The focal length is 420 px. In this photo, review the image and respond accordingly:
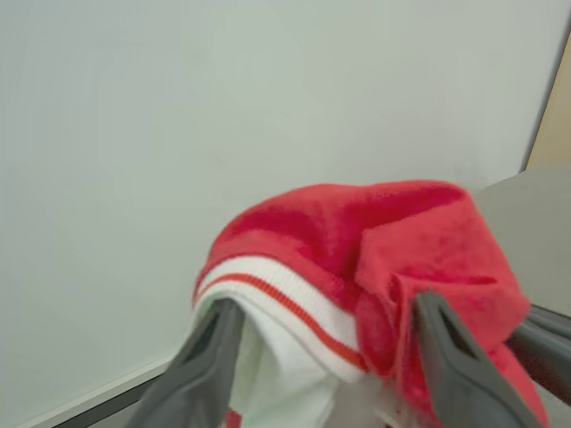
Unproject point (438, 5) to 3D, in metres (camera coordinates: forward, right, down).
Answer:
(0.962, 0.339, -0.459)

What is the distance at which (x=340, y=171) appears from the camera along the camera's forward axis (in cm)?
94.0

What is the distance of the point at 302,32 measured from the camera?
2.505 ft

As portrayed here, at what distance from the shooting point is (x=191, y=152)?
703 millimetres

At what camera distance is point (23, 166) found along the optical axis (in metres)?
0.56

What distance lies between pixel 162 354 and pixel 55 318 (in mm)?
212

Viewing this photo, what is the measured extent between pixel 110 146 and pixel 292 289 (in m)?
0.57

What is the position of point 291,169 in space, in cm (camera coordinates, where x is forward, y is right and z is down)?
(84.9, 1.6, -8.4)

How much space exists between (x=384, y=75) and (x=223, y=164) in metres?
0.42

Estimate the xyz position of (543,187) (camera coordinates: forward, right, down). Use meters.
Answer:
(0.957, 0.609, -0.066)

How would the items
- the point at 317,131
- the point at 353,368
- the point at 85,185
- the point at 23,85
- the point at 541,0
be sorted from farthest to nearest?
1. the point at 541,0
2. the point at 317,131
3. the point at 85,185
4. the point at 23,85
5. the point at 353,368

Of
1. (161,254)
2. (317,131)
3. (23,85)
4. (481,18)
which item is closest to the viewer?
(23,85)

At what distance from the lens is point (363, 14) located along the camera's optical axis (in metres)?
0.84

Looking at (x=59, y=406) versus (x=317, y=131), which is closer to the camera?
(x=59, y=406)

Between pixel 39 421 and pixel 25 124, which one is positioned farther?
pixel 39 421

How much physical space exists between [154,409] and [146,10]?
24.66 inches

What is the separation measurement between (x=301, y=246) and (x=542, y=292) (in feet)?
1.92

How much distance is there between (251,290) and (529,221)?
0.85 meters

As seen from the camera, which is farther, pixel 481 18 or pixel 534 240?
pixel 481 18

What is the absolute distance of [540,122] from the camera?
1.53 metres

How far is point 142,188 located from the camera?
0.67m

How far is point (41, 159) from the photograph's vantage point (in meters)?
0.57

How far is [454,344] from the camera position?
84mm
